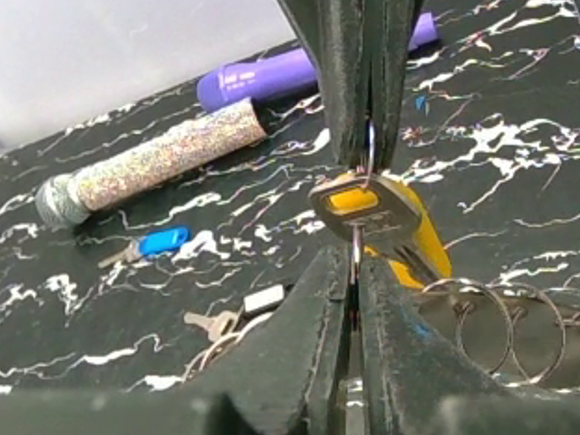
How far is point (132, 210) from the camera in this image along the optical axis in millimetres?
696

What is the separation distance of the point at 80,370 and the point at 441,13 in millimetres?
441

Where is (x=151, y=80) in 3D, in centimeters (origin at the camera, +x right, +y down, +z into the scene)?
(-16.0, -16.0, 86.2)

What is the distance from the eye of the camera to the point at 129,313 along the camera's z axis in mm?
602

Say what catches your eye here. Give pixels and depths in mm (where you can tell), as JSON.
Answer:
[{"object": "keyring", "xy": [545, 331]}, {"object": "blue key", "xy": [164, 240], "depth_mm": 637}, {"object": "yellow-orange key", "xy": [363, 209], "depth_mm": 161}, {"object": "silver key", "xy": [220, 324], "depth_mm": 544}]

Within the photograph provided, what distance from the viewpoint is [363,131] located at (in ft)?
0.504

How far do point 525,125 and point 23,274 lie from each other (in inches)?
18.90

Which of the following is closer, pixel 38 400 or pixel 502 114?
pixel 38 400

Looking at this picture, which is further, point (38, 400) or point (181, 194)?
point (181, 194)

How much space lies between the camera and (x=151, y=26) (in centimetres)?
80.6

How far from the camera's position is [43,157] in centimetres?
85.5

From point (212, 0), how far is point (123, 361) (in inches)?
15.68

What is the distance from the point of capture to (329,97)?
16.2 cm

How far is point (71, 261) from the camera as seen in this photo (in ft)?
2.268

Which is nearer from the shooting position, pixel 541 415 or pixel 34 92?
pixel 541 415

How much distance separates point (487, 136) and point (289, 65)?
21.7cm

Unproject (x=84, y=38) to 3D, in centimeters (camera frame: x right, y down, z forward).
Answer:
(-22.7, -20.0, 82.6)

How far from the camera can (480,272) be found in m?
0.461
